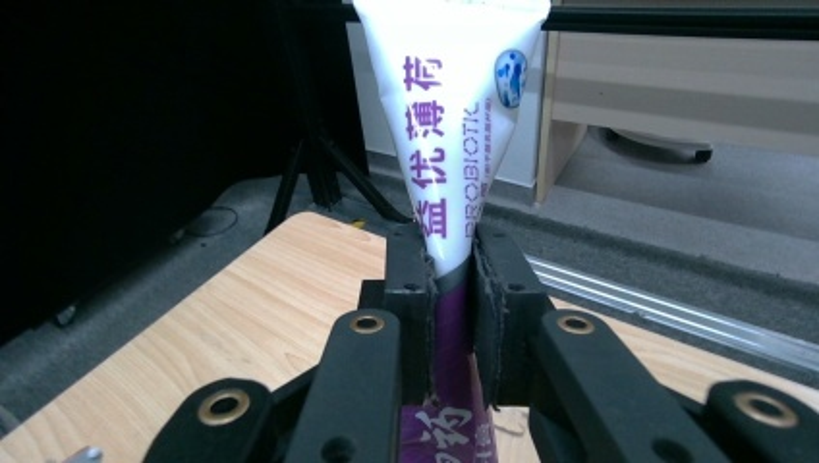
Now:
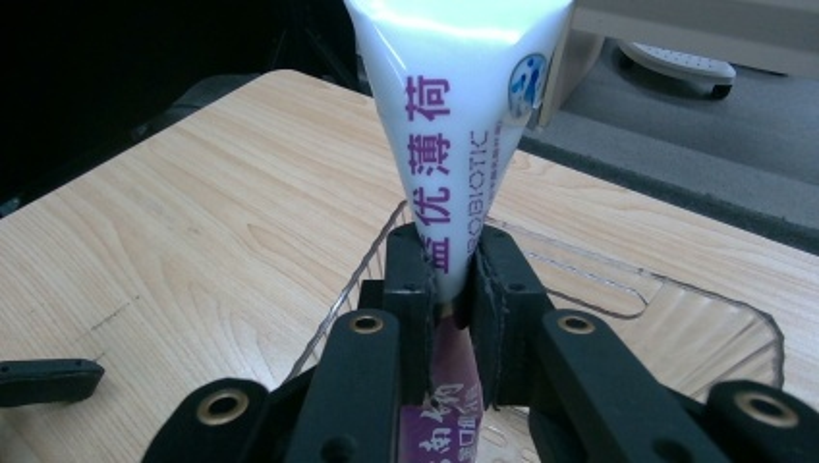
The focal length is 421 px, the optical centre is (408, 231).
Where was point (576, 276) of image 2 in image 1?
hidden
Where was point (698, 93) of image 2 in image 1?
[682, 159]
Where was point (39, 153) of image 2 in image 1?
[95, 265]
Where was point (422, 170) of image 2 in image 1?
moved
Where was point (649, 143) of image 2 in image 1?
[641, 210]
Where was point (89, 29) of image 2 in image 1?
[140, 159]
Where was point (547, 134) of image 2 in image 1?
[544, 208]
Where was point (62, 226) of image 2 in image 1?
[150, 362]
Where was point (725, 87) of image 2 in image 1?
[706, 152]
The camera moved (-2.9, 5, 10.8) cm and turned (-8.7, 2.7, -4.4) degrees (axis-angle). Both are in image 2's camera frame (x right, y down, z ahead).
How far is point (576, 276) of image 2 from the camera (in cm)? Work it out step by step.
Match in image 1: hidden, so can't triangulate
Depth ≈ 26.0 cm
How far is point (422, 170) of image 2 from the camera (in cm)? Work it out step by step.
Match in image 1: it moved, so can't triangulate
Depth ≈ 7.7 cm
